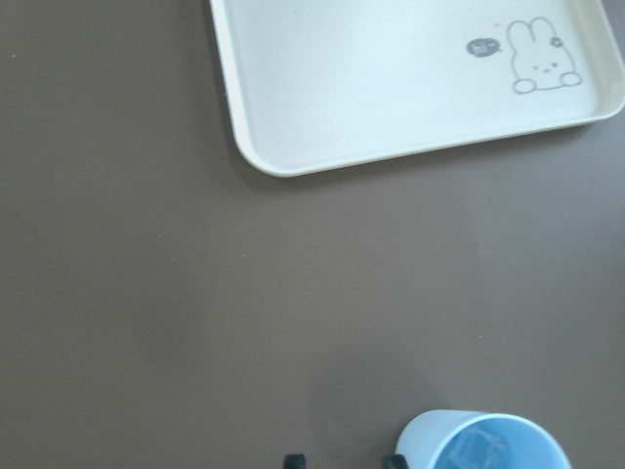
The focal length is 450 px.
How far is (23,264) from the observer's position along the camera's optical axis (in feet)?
0.95

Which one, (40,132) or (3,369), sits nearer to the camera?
(3,369)

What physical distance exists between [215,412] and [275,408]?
0.04 metres

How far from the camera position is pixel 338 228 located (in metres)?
0.32

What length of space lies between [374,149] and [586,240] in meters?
0.17

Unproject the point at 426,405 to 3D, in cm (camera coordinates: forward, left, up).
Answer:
(29.8, -7.4, -11.1)

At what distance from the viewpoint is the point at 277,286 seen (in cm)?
30.3

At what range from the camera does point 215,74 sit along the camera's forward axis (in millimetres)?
329

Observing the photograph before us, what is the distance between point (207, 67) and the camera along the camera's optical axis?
0.33m

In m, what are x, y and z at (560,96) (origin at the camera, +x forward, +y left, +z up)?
(0.356, -0.194, 0.111)

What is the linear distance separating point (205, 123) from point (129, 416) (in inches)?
7.81

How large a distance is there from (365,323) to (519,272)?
11.8 cm

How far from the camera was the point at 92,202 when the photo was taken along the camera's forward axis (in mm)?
301

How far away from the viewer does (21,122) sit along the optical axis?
30.7 centimetres

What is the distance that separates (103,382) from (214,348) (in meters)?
0.07

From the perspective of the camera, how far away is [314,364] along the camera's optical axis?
296 mm

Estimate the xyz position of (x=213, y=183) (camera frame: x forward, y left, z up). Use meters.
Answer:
(0.313, 0.069, 0.037)

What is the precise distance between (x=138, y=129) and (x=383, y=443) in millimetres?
266

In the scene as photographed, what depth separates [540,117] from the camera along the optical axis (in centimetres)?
34.9

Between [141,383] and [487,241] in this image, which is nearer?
[141,383]
